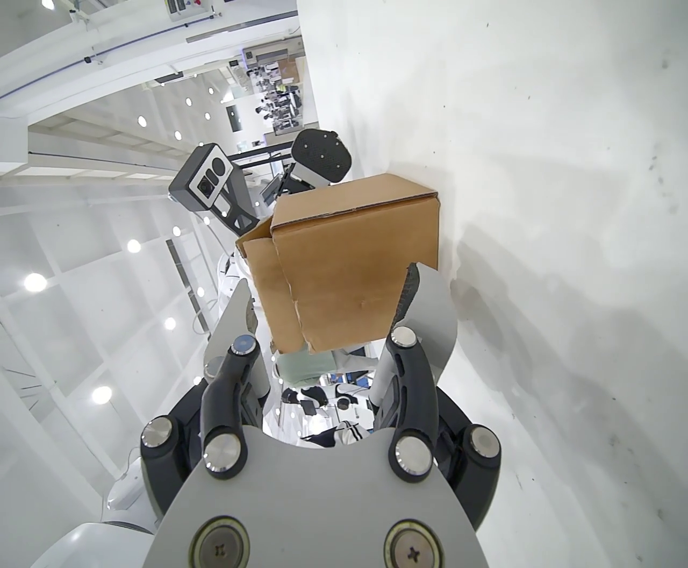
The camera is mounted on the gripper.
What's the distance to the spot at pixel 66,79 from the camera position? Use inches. 101.4in
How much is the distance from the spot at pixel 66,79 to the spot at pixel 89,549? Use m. 4.149m
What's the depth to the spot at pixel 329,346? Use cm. 15.6cm
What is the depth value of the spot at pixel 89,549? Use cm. 35.2cm
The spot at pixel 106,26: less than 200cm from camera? no
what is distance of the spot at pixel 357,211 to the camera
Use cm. 11.9cm
